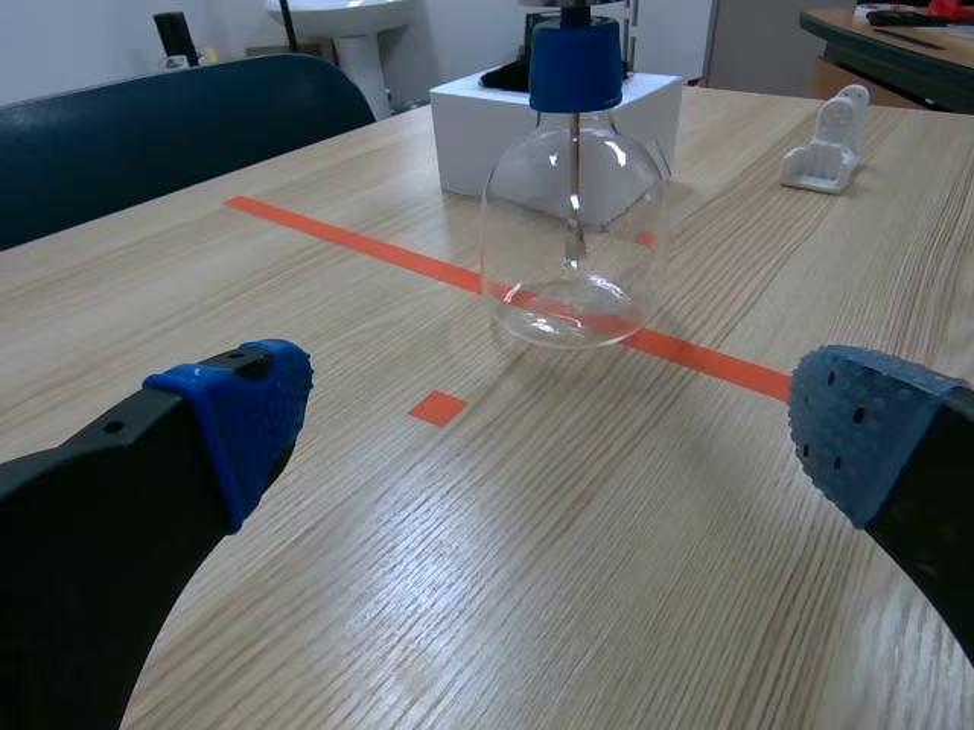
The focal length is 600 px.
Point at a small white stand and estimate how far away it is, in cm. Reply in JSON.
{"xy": [824, 166], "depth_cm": 46.0}
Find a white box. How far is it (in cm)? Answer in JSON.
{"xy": [478, 122], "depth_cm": 43.9}
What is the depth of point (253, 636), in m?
0.19
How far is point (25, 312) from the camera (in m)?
0.36
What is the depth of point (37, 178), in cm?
49.2
